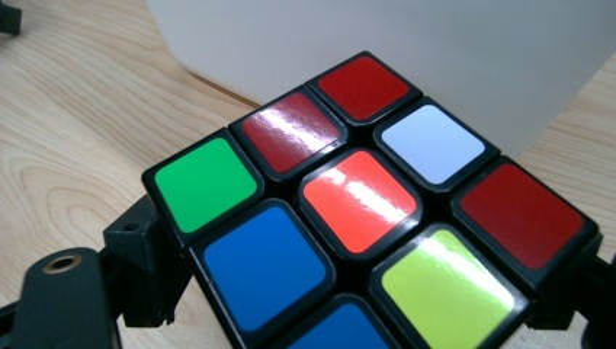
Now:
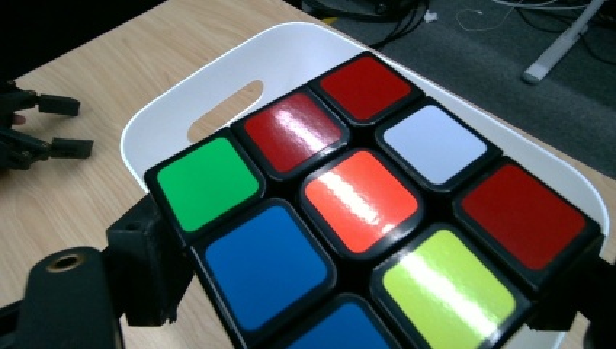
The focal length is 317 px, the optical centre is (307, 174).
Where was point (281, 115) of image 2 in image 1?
moved
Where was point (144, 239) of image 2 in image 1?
on the gripper
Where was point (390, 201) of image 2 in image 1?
moved
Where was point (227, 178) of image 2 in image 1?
moved
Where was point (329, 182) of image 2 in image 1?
moved
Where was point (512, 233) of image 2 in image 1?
on the gripper
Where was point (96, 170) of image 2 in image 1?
[29, 46]
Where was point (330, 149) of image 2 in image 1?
moved
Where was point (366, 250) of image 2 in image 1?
moved
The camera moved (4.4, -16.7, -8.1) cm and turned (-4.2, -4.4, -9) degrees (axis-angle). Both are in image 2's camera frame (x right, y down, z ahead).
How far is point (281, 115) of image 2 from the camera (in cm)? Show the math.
Match in image 1: it moved, so can't triangulate
Depth ≈ 8.2 cm
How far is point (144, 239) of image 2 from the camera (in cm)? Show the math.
Match in image 1: it moves with the camera, so can't triangulate
Depth ≈ 7.0 cm
